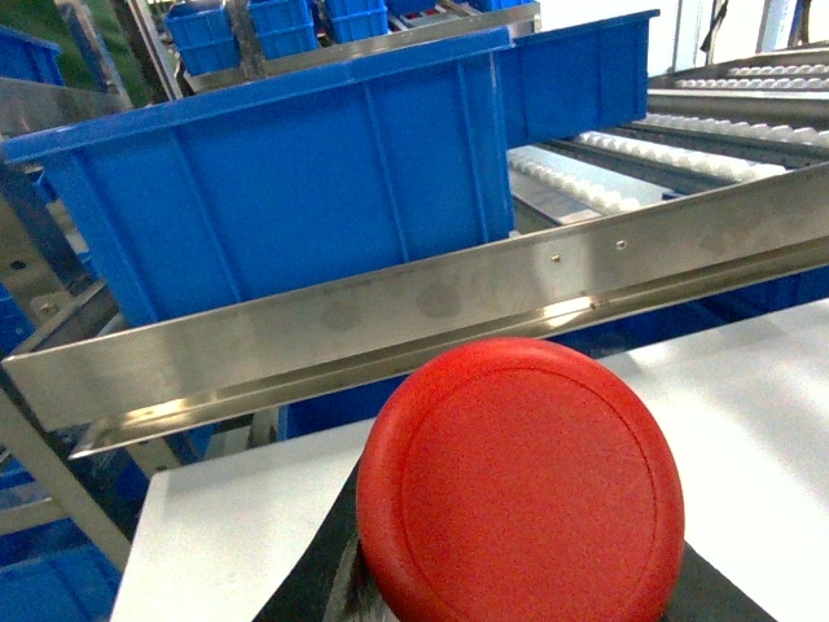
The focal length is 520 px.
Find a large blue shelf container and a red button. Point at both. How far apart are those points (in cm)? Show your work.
Large blue shelf container: at (299, 182), depth ≈ 38.1 cm
Red button: at (518, 481), depth ≈ 6.3 cm
Offset in the image plane ≈ 15.9 cm
Depth offset = 38.1 − 6.3 = 31.8 cm
Distance = √(offset in the image plane² + depth offset²) = √(15.9² + 31.8²) = 35.6 cm
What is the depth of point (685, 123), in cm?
91.0
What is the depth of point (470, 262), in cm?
41.7
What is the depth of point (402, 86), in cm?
36.1
